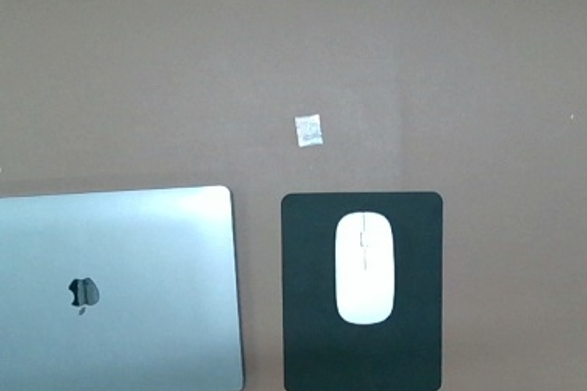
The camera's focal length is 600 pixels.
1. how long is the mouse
11.3 centimeters
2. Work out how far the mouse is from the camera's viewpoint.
61.3 centimeters
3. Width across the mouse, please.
5.8 centimeters
